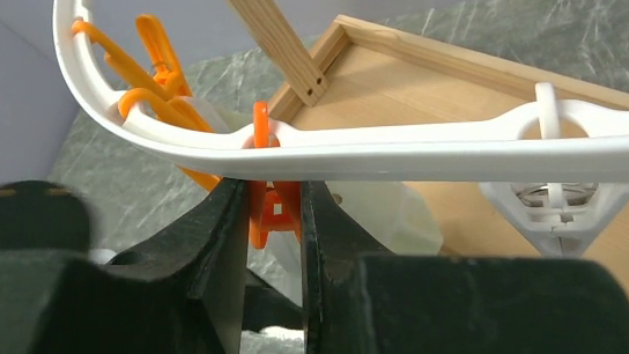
The left/right displacement of the orange clip at (x=285, y=196) relative to the tool tip is 0.004 metres to the right.
